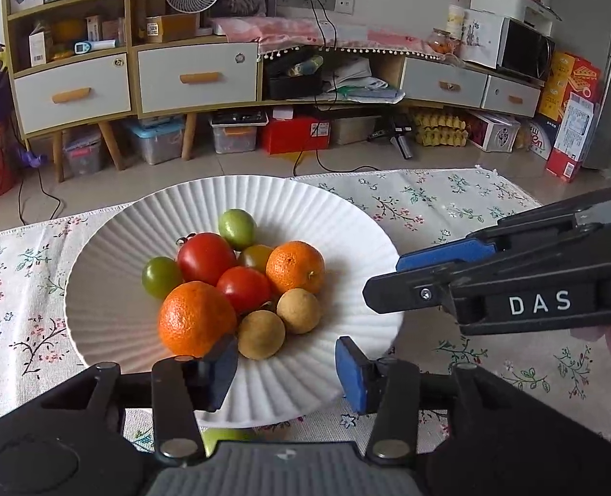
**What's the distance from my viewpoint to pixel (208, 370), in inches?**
4.2

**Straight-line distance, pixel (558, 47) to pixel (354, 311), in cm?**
213.5

